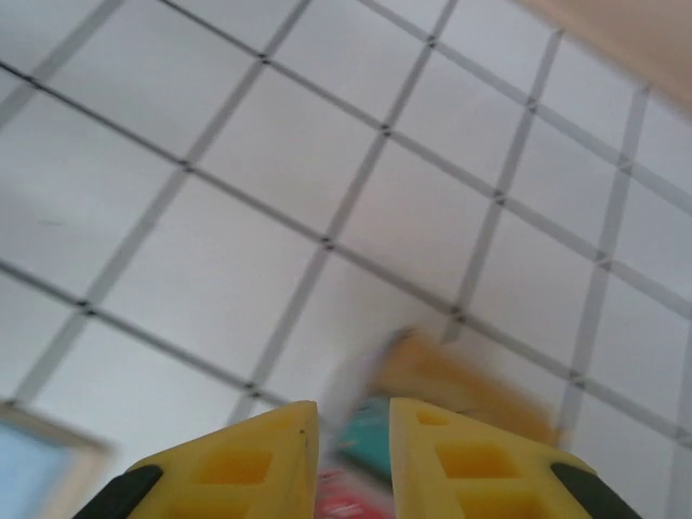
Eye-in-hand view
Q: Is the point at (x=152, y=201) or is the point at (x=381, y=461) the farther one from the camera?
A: the point at (x=152, y=201)
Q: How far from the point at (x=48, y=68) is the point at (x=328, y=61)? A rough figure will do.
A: around 18 cm
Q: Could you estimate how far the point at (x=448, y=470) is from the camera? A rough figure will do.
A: around 7 cm
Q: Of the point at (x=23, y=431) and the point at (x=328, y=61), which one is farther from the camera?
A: the point at (x=328, y=61)
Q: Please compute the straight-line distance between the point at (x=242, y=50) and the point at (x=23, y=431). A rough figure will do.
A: around 26 cm
